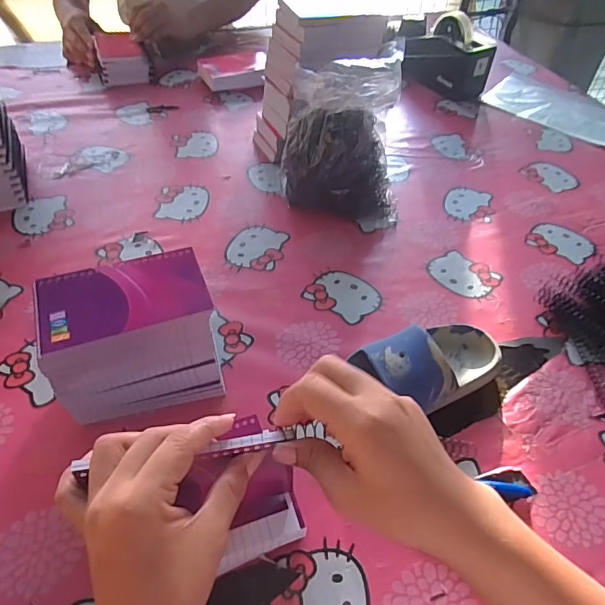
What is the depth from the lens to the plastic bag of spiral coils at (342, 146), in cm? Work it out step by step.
Edge pixels: (385, 44), (377, 229)
True span parallel to the image plane: about 23.8 cm
Span in the image = sqrt((385 - 377)^2 + (229 - 44)^2) = 185 px
Focal length: about 480 px
Depth = focal length * true span / span in the image = 480 * 23.8 / 185 = 61.8 cm
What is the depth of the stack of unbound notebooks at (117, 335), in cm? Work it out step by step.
Edge pixels: (37, 346), (214, 307)
True span parallel to the image plane: about 16.0 cm
Span in the image = sqrt((214 - 37)^2 + (346 - 307)^2) = 181 px
Depth = focal length * true span / span in the image = 480 * 16.0 / 181 = 42.4 cm
